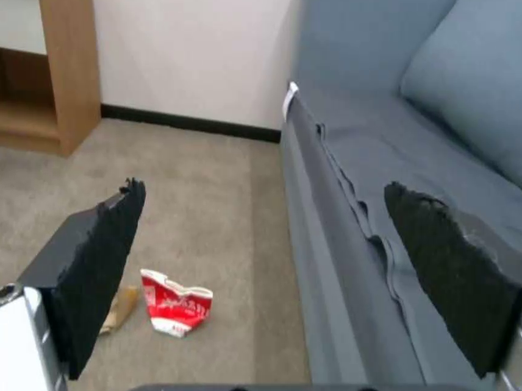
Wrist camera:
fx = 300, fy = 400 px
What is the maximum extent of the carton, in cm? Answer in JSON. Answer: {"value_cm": 14.6}
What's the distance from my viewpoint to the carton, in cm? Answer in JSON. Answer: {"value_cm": 66.8}
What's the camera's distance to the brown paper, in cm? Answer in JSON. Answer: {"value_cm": 65.7}
